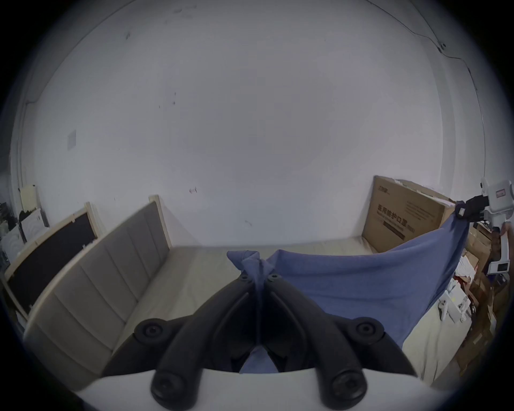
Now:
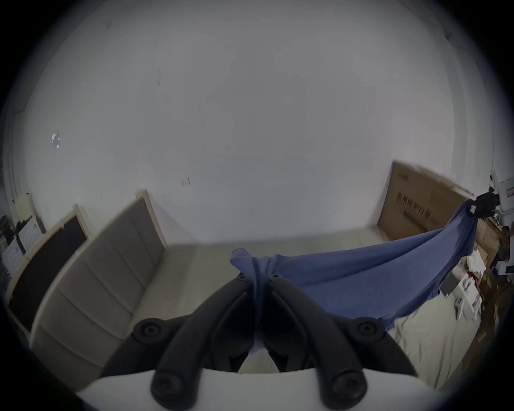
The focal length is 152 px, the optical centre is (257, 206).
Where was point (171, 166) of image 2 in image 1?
[182, 178]
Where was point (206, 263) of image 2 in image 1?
[206, 261]
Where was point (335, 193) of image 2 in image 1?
[319, 206]
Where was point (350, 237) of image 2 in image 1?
[334, 245]
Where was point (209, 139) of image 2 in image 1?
[214, 158]
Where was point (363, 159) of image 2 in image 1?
[344, 176]
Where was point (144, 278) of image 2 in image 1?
[151, 270]
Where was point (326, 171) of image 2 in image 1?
[310, 187]
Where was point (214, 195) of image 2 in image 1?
[216, 204]
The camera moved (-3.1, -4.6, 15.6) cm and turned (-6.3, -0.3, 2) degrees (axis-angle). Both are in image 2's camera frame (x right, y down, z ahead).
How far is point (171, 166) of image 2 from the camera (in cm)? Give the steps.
Same point in image 1: (182, 178)
Lens distortion: too large to triangulate
Depth by eye ~ 66.3 cm
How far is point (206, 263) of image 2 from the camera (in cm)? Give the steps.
Same point in image 1: (206, 261)
Lens distortion: too large to triangulate
Depth by eye ~ 71.9 cm
